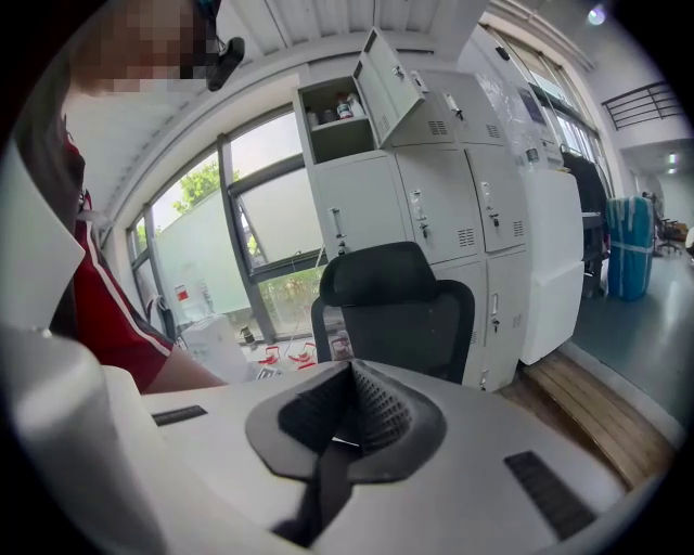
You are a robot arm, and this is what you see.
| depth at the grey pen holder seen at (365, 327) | not in the image |
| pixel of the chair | (397, 308) |
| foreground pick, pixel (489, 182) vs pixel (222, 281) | pixel (489, 182) |
